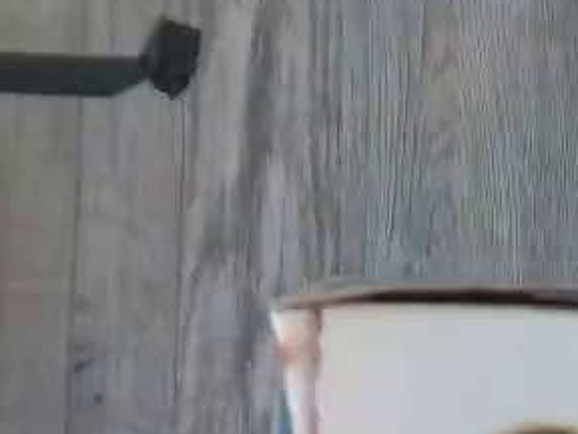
How far does the camera sit from the surface at <520, 103>?
a. 13.6 inches b. 21.2 inches
b
The surface at <37, 215> is how far from the camera?
a. 21.2 inches b. 38.7 inches c. 11.6 inches d. 6.3 inches
a
Is the surface at <310, 151> out past 44 inches from the camera?
a. No b. Yes
a
dist the surface at <37, 215> to the surface at <436, 13>?
a. 7.9 inches b. 40.9 inches c. 23.7 inches d. 13.7 inches
a
What's the camera depth reading for the surface at <137, 147>?
a. 21.2 inches b. 9.8 inches c. 2.1 inches d. 4.5 inches
a
Guess how far the surface at <129, 262> is from the lens.
a. 13.0 inches b. 34.1 inches c. 21.1 inches
c
Estimate the camera's range to the surface at <436, 13>.
a. 69.7 inches b. 21.4 inches c. 11.8 inches d. 38.6 inches
b
